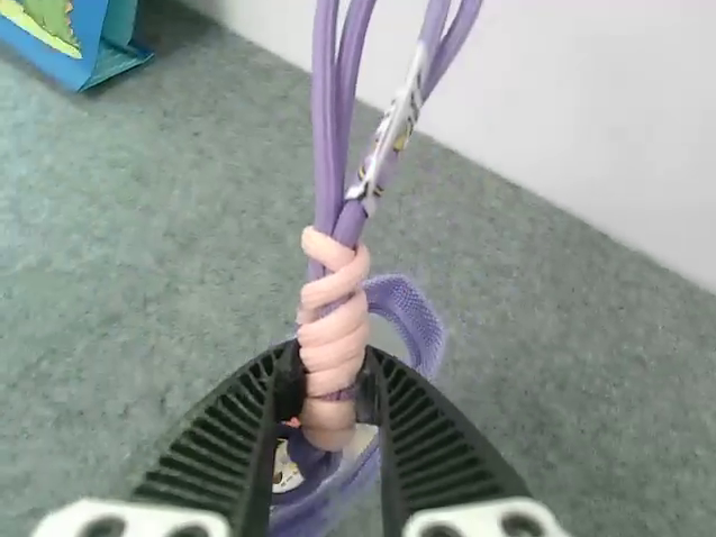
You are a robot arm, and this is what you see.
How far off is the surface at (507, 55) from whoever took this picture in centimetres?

37.2 cm

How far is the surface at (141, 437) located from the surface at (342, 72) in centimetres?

28.5 cm

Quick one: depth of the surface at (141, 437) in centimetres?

31.7 cm

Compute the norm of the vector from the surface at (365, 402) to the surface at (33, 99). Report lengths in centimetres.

46.5 cm

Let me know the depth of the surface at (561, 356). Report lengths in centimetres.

36.9 cm

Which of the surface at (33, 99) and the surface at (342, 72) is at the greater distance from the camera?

the surface at (33, 99)

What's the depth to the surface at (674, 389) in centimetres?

36.5 cm

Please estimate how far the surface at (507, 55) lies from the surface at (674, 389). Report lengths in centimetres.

27.2 cm

